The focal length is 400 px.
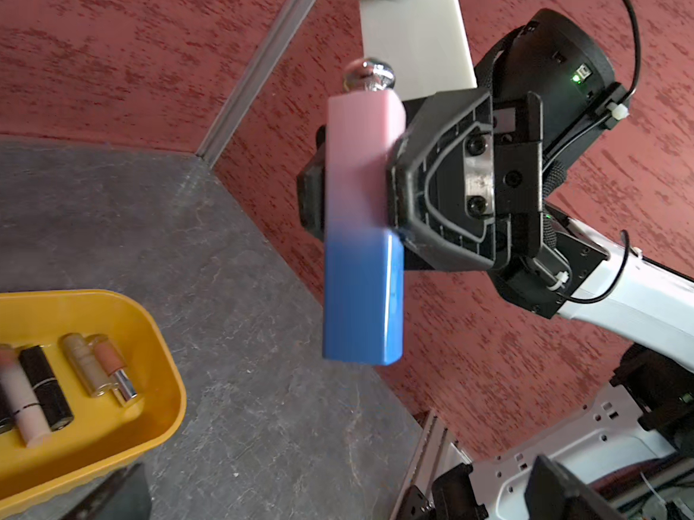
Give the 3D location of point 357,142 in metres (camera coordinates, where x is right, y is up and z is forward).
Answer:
(0.003, 0.030, 0.109)

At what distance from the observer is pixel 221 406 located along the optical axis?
499mm

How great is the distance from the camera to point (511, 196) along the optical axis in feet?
0.577

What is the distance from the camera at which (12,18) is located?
47.9 cm

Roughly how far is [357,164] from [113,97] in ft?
2.368

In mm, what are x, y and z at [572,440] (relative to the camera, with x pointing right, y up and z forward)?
(228, -172, 412)

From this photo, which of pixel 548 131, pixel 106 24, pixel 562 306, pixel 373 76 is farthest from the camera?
pixel 106 24

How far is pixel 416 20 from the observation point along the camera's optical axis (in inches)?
6.43

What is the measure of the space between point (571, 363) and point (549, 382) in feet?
0.168

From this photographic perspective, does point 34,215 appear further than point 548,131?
Yes

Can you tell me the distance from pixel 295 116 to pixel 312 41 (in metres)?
0.142

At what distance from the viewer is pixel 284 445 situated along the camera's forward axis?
52.7 cm

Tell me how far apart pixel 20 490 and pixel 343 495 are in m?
0.362

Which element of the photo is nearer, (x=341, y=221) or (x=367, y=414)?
(x=341, y=221)

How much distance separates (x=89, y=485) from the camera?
0.350 meters

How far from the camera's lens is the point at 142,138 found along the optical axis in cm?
78.0

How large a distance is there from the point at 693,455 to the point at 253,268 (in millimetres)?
630

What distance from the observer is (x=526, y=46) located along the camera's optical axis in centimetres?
21.8

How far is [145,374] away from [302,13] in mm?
702

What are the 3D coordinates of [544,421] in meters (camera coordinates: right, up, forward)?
(0.368, -0.282, 0.759)

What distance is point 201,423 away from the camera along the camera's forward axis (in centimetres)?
46.5

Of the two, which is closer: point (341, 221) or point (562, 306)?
point (341, 221)

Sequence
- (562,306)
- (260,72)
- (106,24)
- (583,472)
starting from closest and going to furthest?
(562,306)
(583,472)
(106,24)
(260,72)
